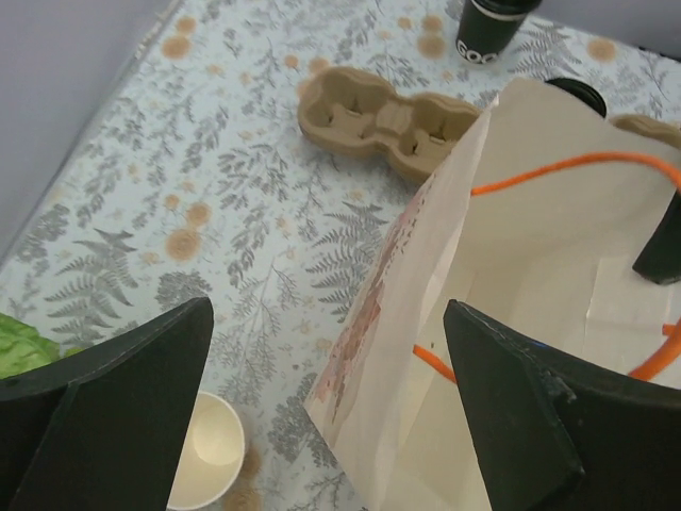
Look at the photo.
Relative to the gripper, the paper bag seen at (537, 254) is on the right.
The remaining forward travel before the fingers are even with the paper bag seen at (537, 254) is 121 millimeters.
